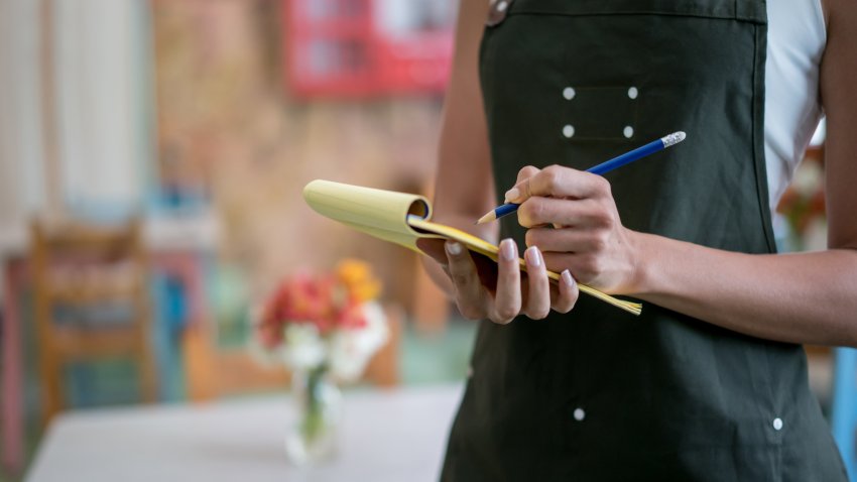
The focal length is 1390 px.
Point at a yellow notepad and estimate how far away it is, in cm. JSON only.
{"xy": [409, 222], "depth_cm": 89.6}
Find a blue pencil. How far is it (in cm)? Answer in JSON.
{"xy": [599, 169], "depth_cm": 93.4}
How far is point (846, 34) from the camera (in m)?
0.981
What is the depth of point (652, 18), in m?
1.027
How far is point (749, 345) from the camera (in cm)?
101.7
